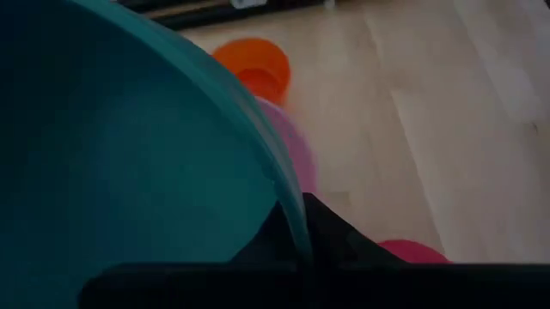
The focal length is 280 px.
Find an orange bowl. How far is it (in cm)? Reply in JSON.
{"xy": [254, 59], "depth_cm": 39.3}
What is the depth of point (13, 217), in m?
0.13
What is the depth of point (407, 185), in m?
0.33
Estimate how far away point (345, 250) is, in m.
0.06
